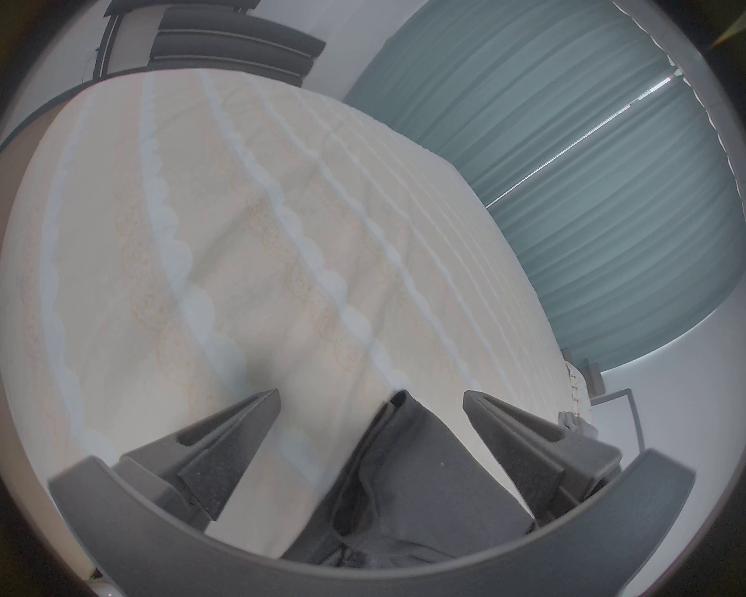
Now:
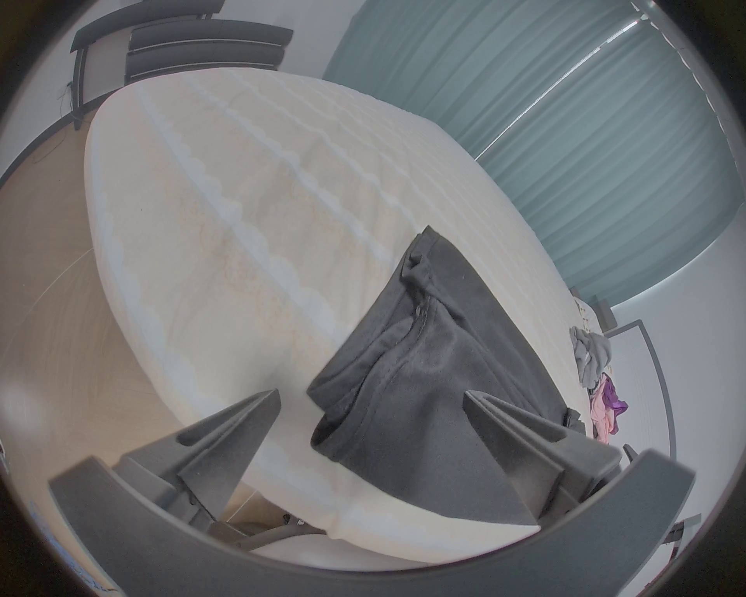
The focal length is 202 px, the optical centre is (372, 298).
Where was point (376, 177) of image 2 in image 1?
[343, 278]
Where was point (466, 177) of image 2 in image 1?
[477, 240]
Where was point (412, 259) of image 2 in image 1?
[358, 482]
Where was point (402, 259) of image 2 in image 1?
[345, 470]
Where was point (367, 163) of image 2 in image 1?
[335, 246]
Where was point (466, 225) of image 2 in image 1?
[470, 331]
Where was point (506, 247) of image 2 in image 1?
[511, 342]
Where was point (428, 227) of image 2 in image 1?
[406, 401]
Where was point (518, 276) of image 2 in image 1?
[520, 382]
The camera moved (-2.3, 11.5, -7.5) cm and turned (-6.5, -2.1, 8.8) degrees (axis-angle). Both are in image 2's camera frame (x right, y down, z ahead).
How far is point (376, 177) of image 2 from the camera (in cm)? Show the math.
Same point in image 1: (343, 278)
Lens distortion: too large to triangulate
Depth ≈ 21.5 cm
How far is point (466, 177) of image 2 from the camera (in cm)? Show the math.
Same point in image 1: (477, 240)
Lens distortion: too large to triangulate
Depth ≈ 49.0 cm
